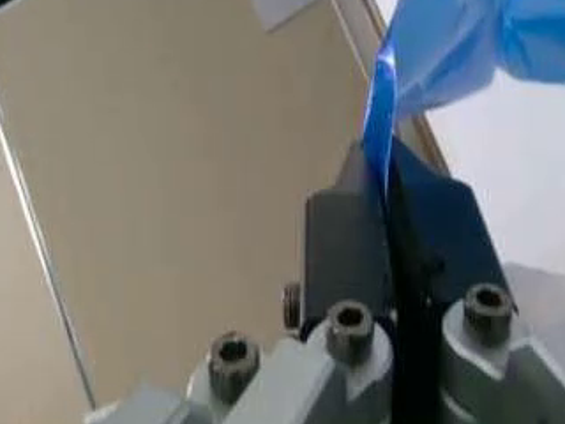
Is the surface at (225, 89) in excess of 1 m from the lens?
Yes.

Depth reading at the surface at (163, 361)?
Around 1.95 m.

In this image, which is closer: the surface at (500, 407) or the surface at (304, 32)?
The surface at (500, 407).

How much distance separates the camera from the surface at (295, 9)?
Around 2.02 m.

So how far is the surface at (96, 370) from the surface at (304, 32)?
Around 1.12 m.

Estimate how far from the lens the surface at (225, 189) is.
Around 1.98 m.

